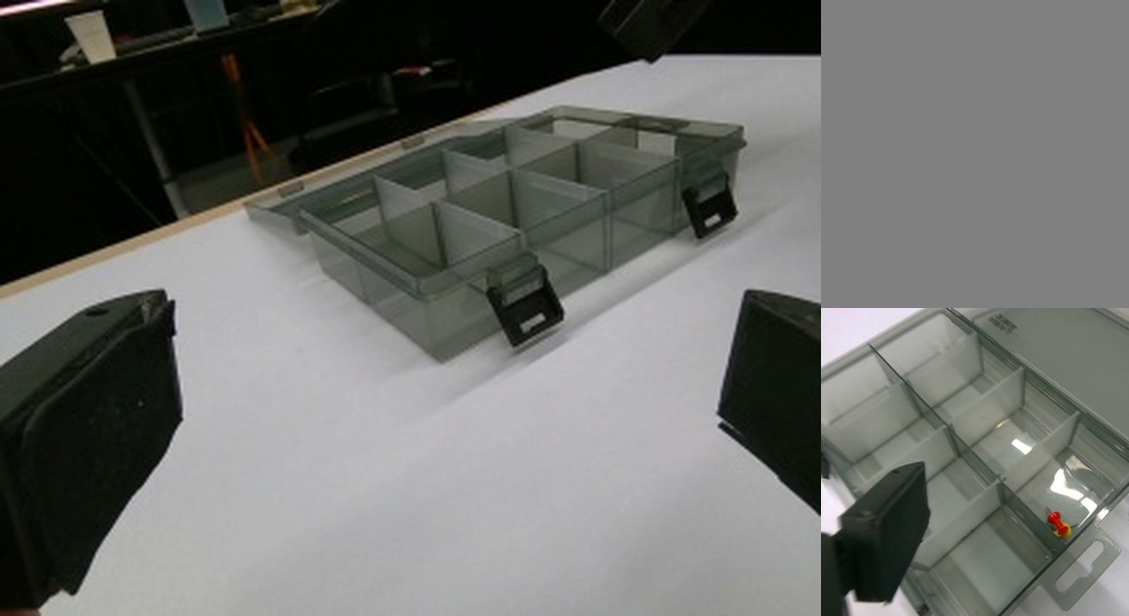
Comparing how far the red push pin seen at <1059, 521> and the spot at pixel <987, 424> are from the camera, the farther is the spot at pixel <987, 424>.
The depth of the spot at pixel <1063, 448> exceeds that of the spot at pixel <1125, 580> by 3.5 cm.
As the crow flies, the red push pin seen at <1059, 521> to the spot at pixel <871, 382> is 17.9 cm.
The depth of the spot at pixel <1105, 539> is 13.4 cm.
By my estimate, the spot at pixel <1041, 598> is 15.7 cm from the camera.
The depth of the spot at pixel <1080, 484> is 18.1 cm.
